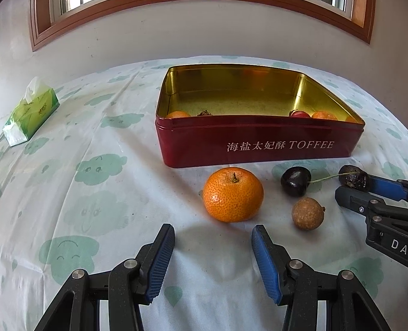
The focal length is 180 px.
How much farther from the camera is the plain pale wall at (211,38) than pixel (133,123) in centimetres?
Approx. 32.1 cm.
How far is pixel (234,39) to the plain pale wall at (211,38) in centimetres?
Approx. 8.4 cm.
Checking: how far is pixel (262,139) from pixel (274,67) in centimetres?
Approx. 43.0 cm.
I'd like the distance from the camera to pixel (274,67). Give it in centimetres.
Approx. 45.6 cm.
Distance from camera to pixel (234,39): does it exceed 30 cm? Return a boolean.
True
